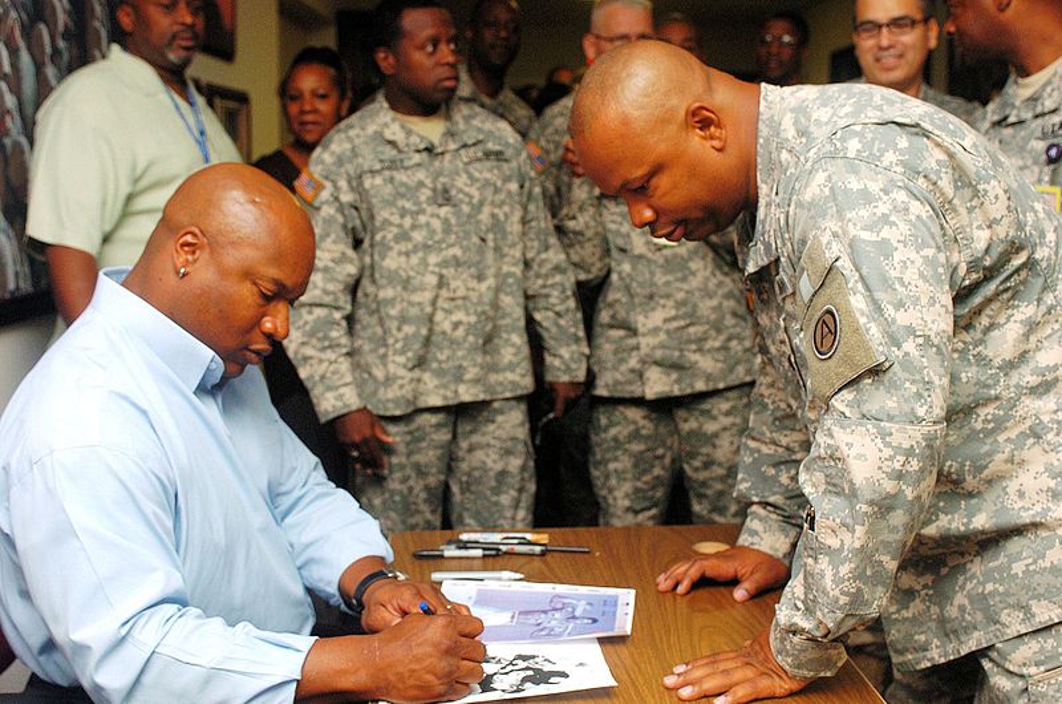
How far is the eyeglasses located at (892, 27) from the black pen on table located at (458, 551)?
Answer: about 1.37 m
Figure out whether the black pen on table located at (458, 551) or the eyeglasses located at (892, 27) is nearer the camera.
Answer: the black pen on table
Measure the eyeglasses located at (892, 27) for me, longest side.
Answer: about 0.14 m
